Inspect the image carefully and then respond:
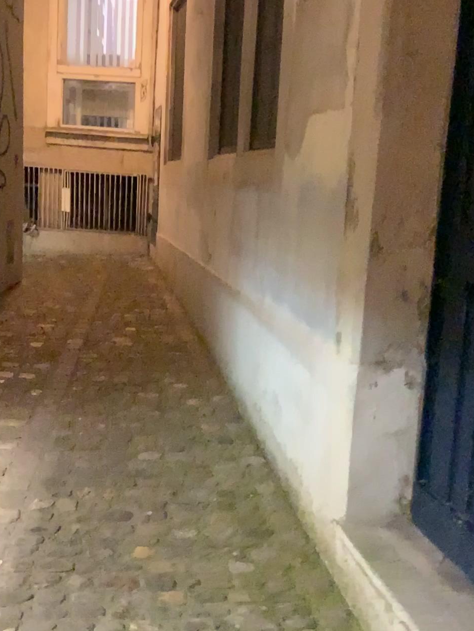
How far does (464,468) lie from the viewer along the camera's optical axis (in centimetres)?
207

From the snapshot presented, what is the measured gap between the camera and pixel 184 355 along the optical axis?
14.0ft

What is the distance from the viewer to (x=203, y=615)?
6.80 feet

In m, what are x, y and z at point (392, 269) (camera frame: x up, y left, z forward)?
(0.13, -0.43, 2.18)

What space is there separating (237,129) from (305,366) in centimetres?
211

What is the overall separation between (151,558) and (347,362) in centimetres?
80

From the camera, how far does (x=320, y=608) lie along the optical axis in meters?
2.13

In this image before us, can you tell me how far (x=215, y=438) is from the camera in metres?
3.23

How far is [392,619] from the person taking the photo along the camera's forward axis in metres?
1.87

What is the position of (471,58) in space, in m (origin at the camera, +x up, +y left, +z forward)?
(0.67, -0.61, 2.06)

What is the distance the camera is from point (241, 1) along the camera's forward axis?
169 inches

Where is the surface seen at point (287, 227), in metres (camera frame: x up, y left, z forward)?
(0.32, -0.18, 2.92)

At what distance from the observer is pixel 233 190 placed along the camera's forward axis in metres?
3.89

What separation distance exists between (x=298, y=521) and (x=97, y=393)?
1.35 m

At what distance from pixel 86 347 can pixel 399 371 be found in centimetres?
236

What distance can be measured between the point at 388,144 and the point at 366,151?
7 cm

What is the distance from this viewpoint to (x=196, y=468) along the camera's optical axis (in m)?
2.95
